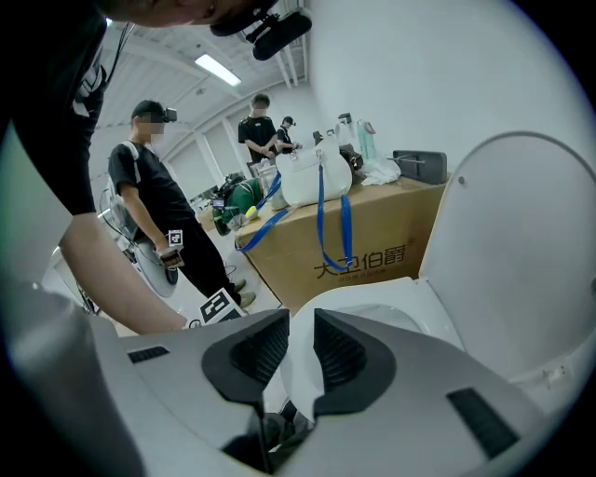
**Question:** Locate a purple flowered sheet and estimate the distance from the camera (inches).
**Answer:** Can't see any purple flowered sheet.

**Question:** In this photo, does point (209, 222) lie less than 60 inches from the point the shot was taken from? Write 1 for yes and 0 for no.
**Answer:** 0

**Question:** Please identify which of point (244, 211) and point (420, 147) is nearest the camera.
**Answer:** Point (420, 147).

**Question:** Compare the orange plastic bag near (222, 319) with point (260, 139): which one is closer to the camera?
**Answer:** Not visible.

